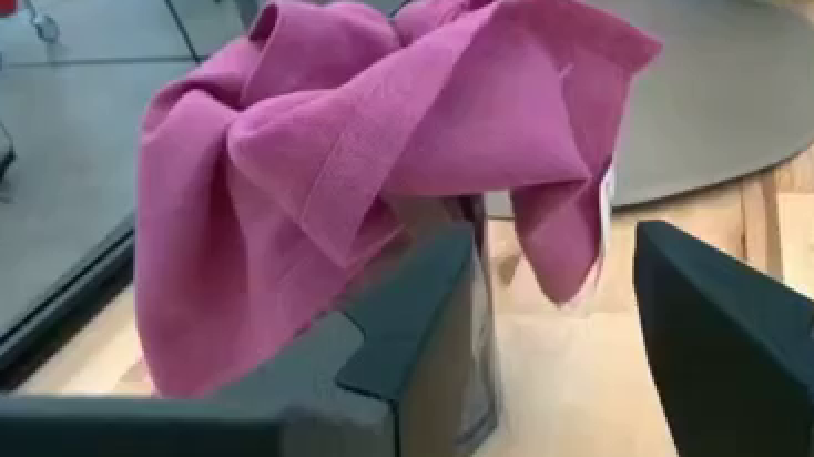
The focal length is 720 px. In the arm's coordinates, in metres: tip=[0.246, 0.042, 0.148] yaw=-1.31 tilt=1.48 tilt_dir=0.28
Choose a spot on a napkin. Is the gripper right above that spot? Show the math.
Napkin: pixel (380, 147)
Spot straight below the gripper: below the picture
Error right in the picture ≈ -0.041 m
Error up in the picture ≈ 0.069 m
Picture right, in the arm's axes = (cos(yaw), sin(yaw)) = (cos(-1.31), sin(-1.31)) = (0.258, -0.966)
Picture up, in the arm's axes = (-sin(yaw), cos(yaw)) = (0.966, 0.258)
Move = error right × picture right + error up × picture up = -0.041 × (0.258, -0.966) + 0.069 × (0.966, 0.258) = (0.056, 0.057) m
Goal = tip + move = (0.246, 0.042) + (0.056, 0.057) = (0.302, 0.099) m
Length of the move = √(0.056² + 0.057²) = 0.080 m
Lined up (within 0.02 m)? 0.080 ≥ 0.02, so no
